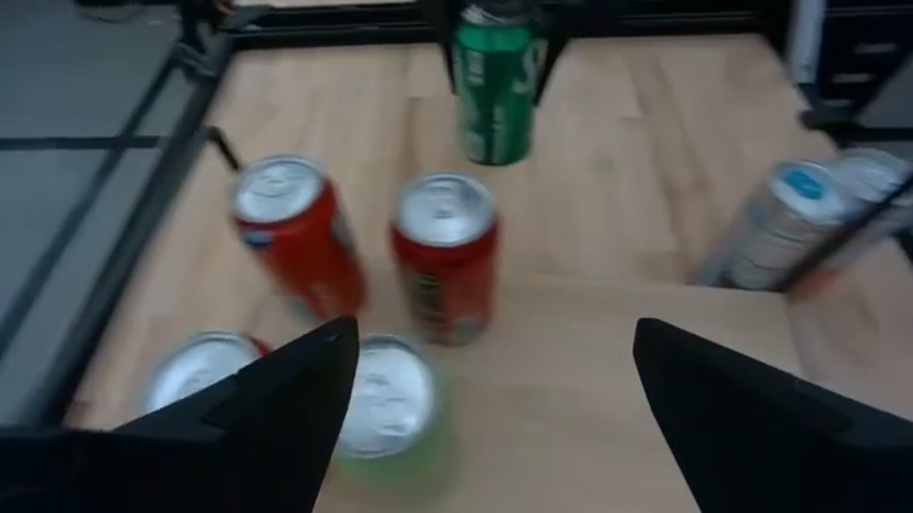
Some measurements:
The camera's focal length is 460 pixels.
1. The red can at (445, 223) — depth? Tell me briefly.
Roughly 250 mm from the viewpoint.
2. Would the red can at (445, 223) go between two walls 30 mm apart?
No.
3. Let me check the distance from the red can at (445, 223) to the green Sprite can at (394, 443). Tell me briefly.
About 115 mm apart.
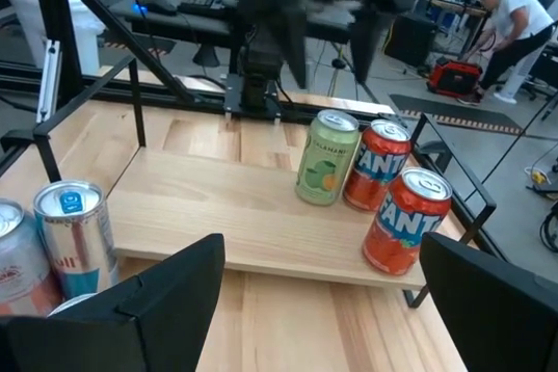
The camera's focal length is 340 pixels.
4. The orange soda can at (386, 147) — depth? Tell me briefly.
Roughly 424 mm from the viewpoint.
5. Would the green can at (333, 139) go between two walls 48 mm apart?
No.
6. Let me check the distance from the slim blue-and-silver can at (70, 202) to the orange soda can at (386, 147). Tell me briefly.
About 341 mm apart.
